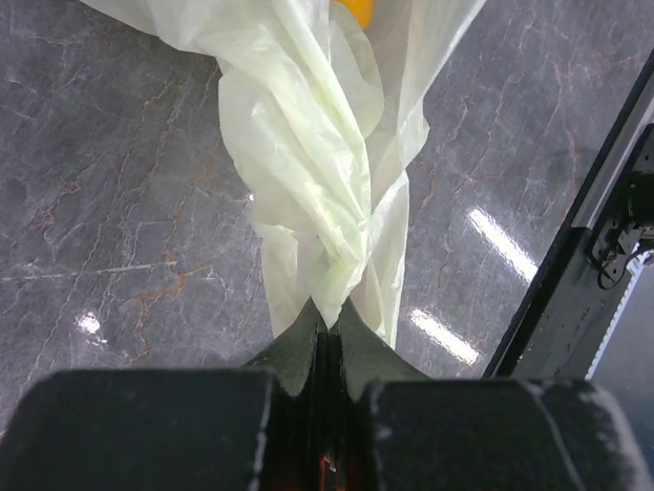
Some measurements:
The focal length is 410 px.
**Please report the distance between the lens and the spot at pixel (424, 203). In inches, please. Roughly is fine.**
Close to 14in.

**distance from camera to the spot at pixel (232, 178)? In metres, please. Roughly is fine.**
Looks like 0.28m.

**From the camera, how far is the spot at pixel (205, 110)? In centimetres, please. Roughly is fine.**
The spot at pixel (205, 110) sits about 27cm away.

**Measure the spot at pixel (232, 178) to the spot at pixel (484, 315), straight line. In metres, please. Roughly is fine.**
Looks like 0.27m.

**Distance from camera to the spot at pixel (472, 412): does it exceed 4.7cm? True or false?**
False

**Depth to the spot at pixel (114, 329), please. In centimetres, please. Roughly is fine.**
Estimated at 26cm.

